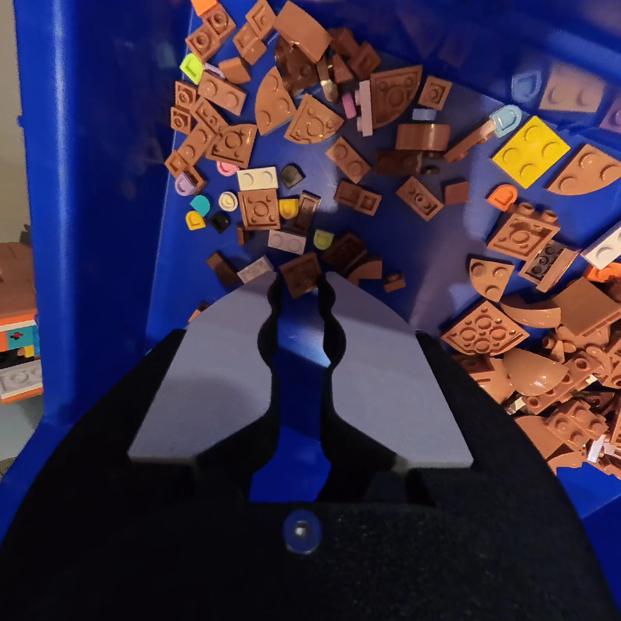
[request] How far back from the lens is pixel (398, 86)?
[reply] approx. 10.5 cm
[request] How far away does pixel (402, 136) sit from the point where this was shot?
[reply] approx. 11.2 cm
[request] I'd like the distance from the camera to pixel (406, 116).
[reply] approx. 11.3 cm
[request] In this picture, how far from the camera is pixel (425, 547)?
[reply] approx. 5.0 cm
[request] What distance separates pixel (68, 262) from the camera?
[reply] approx. 11.3 cm
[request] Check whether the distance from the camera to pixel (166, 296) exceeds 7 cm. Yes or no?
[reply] yes
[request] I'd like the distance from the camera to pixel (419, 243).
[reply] approx. 13.3 cm
